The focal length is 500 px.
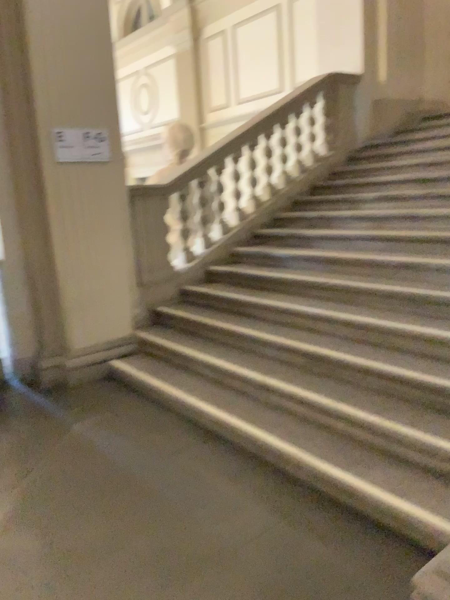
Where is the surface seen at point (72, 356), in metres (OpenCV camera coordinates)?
(-1.24, 0.47, 4.06)

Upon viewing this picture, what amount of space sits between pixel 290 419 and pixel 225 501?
680 mm

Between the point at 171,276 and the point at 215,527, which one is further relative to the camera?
the point at 171,276

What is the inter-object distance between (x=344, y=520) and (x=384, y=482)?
24cm

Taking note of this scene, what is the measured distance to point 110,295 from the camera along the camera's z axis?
4.15 meters

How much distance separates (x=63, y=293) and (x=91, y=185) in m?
0.87

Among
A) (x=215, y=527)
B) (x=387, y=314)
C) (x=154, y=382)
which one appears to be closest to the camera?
(x=215, y=527)

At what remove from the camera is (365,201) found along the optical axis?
4848 mm

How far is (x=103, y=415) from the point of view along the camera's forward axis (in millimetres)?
3379

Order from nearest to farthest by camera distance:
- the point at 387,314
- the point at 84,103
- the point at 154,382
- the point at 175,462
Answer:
the point at 175,462
the point at 387,314
the point at 154,382
the point at 84,103

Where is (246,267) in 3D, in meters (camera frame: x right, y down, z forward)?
(0.19, -0.29, 4.72)

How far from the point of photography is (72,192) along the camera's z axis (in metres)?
3.84

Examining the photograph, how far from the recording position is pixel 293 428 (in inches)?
108

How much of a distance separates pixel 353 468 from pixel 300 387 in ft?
2.35

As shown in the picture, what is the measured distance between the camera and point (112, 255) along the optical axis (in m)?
4.11

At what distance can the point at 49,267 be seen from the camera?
3.92 m

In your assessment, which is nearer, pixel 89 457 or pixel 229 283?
pixel 89 457

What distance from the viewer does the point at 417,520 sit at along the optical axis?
6.34 feet

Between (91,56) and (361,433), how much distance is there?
10.8 feet

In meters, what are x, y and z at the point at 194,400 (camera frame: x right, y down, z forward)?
(-0.20, 0.65, 3.17)

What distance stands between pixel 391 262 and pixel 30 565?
114 inches

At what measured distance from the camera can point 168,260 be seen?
15.9 ft

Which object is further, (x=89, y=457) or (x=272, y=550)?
(x=89, y=457)
